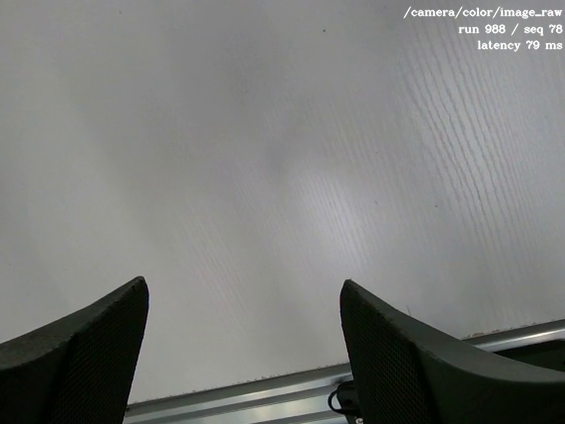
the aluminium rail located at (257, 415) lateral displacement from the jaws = Right 11 millimetres.
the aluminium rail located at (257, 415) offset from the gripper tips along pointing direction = 37 millimetres.
